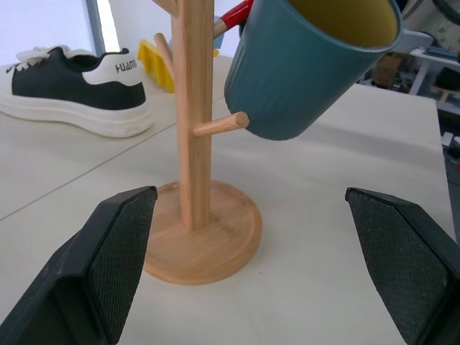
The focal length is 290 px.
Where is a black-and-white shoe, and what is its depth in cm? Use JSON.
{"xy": [72, 86], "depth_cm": 36.9}
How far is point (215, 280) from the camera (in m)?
0.226
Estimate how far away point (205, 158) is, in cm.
21.7
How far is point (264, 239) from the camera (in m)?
0.266
